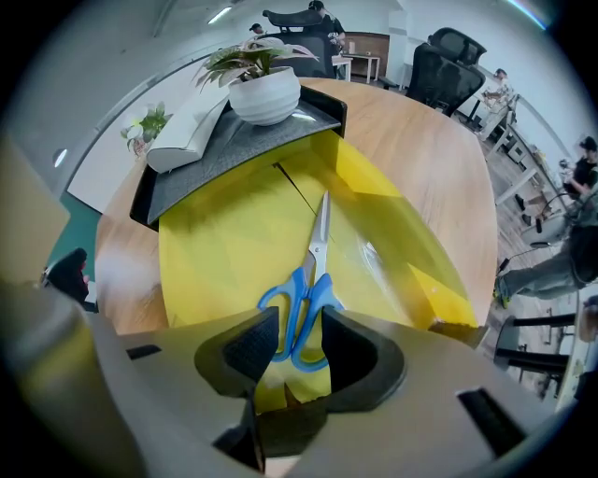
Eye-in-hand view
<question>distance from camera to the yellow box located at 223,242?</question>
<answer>The distance between the lens and the yellow box located at 223,242 is 13.1 centimeters.</answer>
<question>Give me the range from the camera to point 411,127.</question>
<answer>The camera's distance to point 411,127 comes out to 18.9 centimeters.</answer>
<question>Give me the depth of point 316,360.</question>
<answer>The z-distance from the camera to point 316,360 is 8.8 centimeters.</answer>
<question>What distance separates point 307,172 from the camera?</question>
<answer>The photo places point 307,172 at a depth of 15.0 centimeters.</answer>
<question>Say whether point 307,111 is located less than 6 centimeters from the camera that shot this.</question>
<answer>No.</answer>
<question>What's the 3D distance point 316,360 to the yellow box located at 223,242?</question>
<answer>The distance from point 316,360 to the yellow box located at 223,242 is 13.3 centimeters.</answer>
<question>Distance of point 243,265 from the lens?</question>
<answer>In camera coordinates, point 243,265 has a depth of 12.1 centimeters.</answer>
